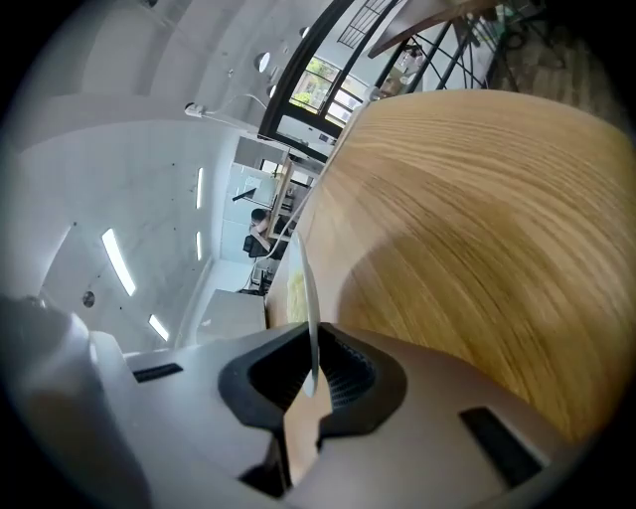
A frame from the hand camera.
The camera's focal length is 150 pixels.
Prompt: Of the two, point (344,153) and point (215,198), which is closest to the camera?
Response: point (344,153)

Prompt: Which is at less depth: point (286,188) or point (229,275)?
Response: point (286,188)

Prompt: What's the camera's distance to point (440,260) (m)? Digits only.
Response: 0.09

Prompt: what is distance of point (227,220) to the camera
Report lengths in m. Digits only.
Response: 5.23

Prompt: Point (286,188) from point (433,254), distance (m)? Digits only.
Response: 1.73

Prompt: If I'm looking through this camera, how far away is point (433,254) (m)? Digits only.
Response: 0.10

